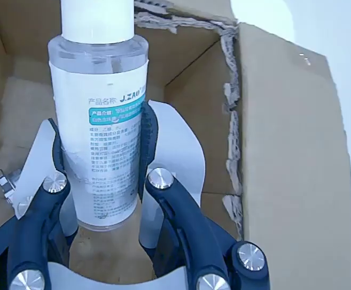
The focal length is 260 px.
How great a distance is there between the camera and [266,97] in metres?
0.238

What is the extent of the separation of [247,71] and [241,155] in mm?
74

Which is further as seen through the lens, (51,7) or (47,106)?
(47,106)

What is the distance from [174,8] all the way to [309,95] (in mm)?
151

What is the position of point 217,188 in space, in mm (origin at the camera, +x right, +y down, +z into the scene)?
(30, 38, 232)

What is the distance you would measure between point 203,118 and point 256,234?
0.365 feet

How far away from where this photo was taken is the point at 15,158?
0.911 ft

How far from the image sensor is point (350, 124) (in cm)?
160.6

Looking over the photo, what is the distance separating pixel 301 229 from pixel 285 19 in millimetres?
434

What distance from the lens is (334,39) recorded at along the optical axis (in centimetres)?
169.7

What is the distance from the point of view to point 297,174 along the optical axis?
23.9 cm

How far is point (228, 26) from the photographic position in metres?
0.238

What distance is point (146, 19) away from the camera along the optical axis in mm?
219

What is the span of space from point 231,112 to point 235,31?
0.257 ft

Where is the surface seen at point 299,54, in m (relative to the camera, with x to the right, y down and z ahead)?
(0.119, -0.087, 0.268)

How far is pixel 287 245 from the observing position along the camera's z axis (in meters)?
0.222

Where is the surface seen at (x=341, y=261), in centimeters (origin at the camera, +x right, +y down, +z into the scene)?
(13.6, 9.8, 24.4)

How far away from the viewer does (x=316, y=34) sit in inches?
64.41

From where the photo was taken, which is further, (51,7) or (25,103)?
(25,103)

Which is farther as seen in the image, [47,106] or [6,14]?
[47,106]

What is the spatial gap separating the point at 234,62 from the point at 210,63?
27 mm
